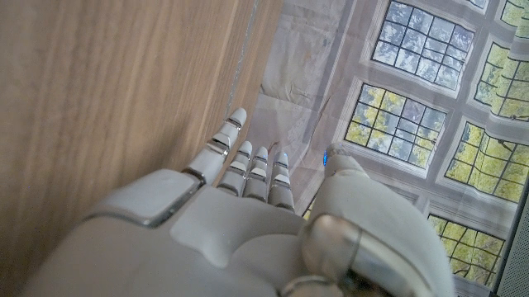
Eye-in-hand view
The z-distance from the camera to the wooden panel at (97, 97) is 9.7 cm.
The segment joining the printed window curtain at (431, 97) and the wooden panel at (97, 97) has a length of 74.5 cm.
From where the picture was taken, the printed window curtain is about 54.8 cm away.
